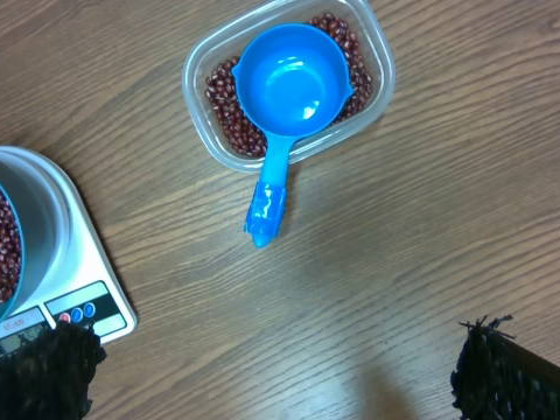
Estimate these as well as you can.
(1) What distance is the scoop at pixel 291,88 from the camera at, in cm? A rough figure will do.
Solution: 33
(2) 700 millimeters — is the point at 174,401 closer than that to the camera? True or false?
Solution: True.
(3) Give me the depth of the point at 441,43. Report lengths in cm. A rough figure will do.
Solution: 35
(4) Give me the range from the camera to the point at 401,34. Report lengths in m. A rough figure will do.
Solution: 0.35
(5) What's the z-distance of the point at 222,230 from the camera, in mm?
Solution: 378
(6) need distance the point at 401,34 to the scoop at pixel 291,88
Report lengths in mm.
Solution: 123
